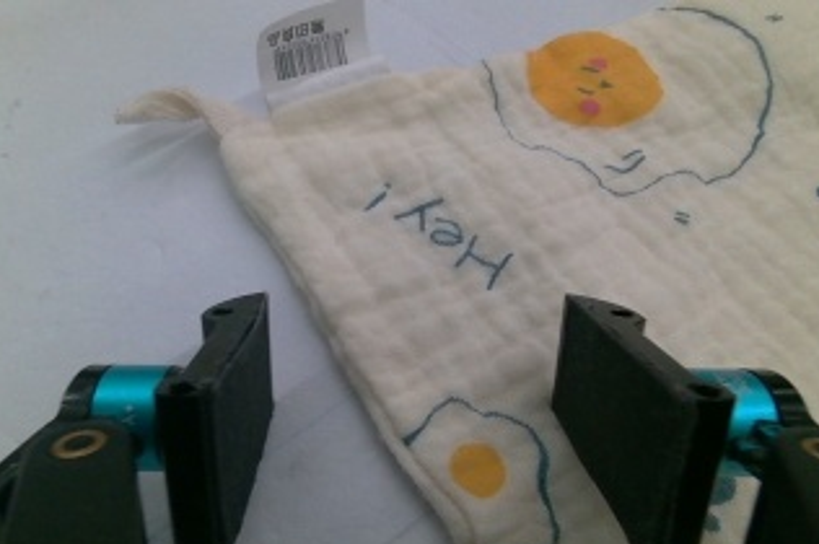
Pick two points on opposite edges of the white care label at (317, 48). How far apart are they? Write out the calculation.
Physical size ≈ 3.1 cm
Edges: (261, 68), (364, 33)
Apparent size = √((364 - 261)² + (68 - 33)²) = 109 px
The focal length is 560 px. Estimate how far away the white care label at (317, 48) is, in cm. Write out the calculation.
Distance = focal length × physical size / apparent size = 560 × 3.1 / 109 = 15.9 cm
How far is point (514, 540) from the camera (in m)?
0.098
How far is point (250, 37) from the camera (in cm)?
16.0
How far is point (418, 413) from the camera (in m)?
0.108
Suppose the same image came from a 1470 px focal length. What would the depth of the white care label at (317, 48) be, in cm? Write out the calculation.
Distance = focal length × physical size / apparent size = 1470 × 3.1 / 109 = 41.8 cm
